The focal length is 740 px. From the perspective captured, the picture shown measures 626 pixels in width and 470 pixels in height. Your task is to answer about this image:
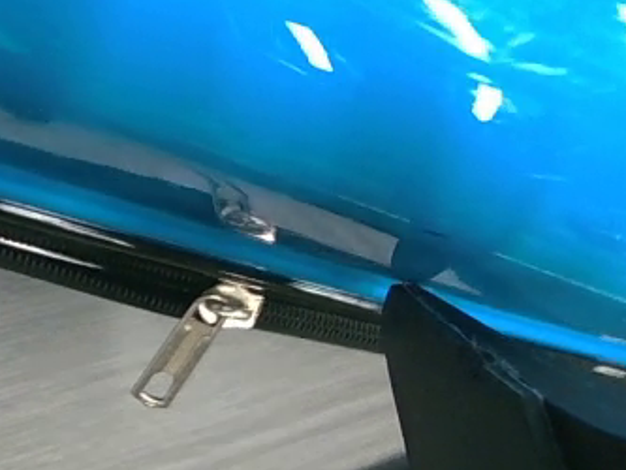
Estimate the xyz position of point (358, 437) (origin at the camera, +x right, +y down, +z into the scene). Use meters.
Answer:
(0.020, 0.092, 0.344)

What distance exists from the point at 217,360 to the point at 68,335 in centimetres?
6.4

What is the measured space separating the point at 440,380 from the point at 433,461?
0.59 inches

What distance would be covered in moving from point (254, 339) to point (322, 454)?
0.063m

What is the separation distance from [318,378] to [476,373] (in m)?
0.231

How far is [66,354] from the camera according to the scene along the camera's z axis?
0.908 feet

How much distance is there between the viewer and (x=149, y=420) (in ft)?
0.965

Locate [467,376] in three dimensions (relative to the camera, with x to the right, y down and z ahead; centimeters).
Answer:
(2.2, 2.0, 11.1)

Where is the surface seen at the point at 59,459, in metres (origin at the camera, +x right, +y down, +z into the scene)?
(-0.097, 0.086, 0.276)

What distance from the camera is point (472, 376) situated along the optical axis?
109 millimetres

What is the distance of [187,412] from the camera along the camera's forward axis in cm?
30.2

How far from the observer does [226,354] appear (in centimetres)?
31.0

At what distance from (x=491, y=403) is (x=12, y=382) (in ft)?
0.706

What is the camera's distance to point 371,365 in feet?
1.141

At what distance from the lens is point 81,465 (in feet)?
0.919

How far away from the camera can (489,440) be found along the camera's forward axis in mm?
103

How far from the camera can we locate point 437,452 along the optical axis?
0.407 feet
